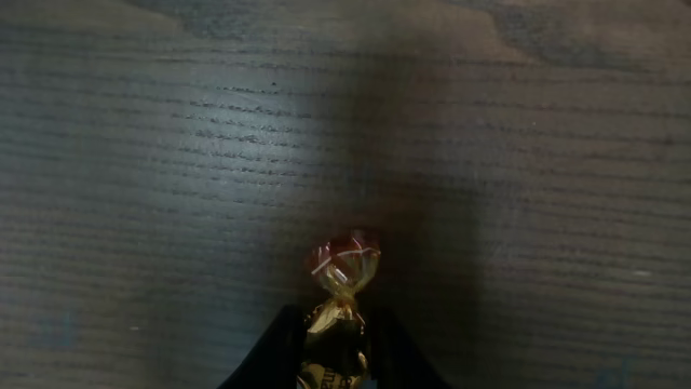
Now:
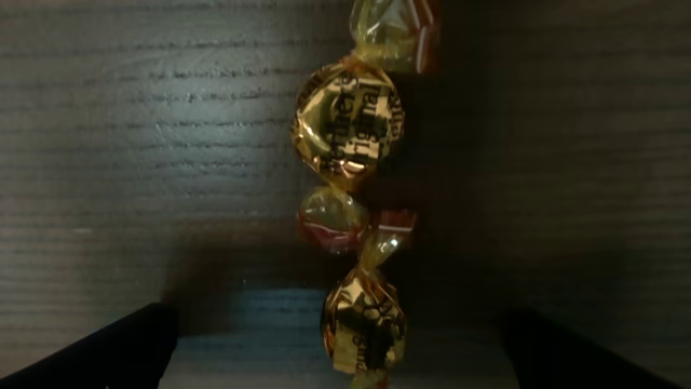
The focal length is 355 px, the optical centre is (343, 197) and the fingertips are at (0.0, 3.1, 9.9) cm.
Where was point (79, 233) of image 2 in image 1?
[638, 276]
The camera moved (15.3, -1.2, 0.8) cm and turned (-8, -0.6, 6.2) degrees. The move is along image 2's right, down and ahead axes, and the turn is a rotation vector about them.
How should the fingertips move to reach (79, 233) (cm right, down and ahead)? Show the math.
In image 1: (638, 276)
Lens distortion: small
With the camera's turn undone = (638, 276) rotated by (8, 0.6, -6.2) degrees = (644, 194)
Shift in x = 644 - 79 = 565 px
Pixels from centre = 644 - 343 = 301 px
Depth = (focal length · move right - pixels from centre · move ahead) / shift = (355 · 15.3 - 301 · 0.8) / 565 = (5431.5 - 240.8) / 565 = 5190.7 / 565 = 9.2 cm
Right of the camera = (x - centre x) · depth / focal length = (79 - 343) · 9.2 / 355 = -6.8 cm
Down from the camera = (y - centre y) · depth / focal length = (233 - 197) · 9.2 / 355 = 0.9 cm
Offset = (right, down, depth) - fingertips = (-6.8, 0.9, 9.2) - (0.0, 3.1, 9.9) = (-6.8, -2.2, -0.7) cm
Between the fingers? no
